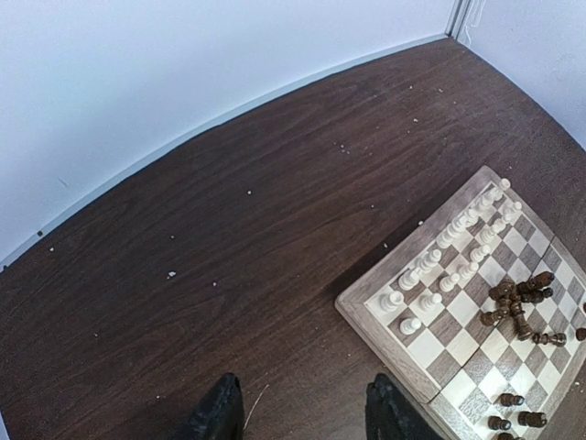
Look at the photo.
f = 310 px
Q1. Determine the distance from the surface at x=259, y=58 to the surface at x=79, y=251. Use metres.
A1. Roughly 0.382 metres.

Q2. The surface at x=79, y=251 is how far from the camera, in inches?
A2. 13.6 inches or so.

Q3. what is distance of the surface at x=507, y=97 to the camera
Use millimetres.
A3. 487 millimetres, roughly.

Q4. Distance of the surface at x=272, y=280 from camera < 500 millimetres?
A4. Yes

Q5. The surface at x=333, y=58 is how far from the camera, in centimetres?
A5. Looks like 50.0 centimetres.

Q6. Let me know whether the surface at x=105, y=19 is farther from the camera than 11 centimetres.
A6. Yes

